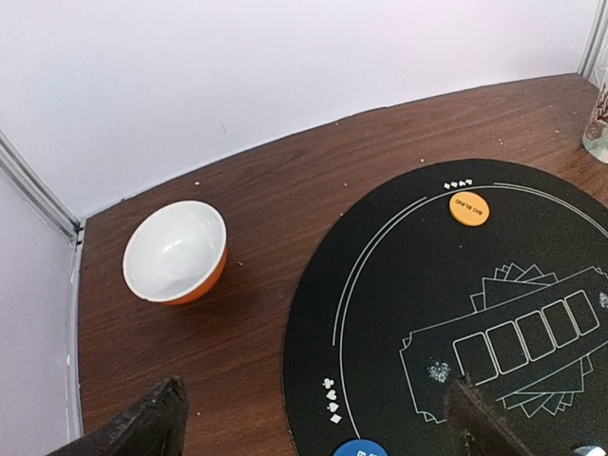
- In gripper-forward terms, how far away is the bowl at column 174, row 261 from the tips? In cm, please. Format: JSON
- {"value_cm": 22.4}
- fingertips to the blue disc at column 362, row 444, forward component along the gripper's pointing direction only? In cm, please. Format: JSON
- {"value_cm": 6.8}
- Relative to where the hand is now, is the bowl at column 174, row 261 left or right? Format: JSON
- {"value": "left"}
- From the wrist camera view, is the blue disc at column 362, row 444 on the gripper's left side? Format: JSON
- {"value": false}
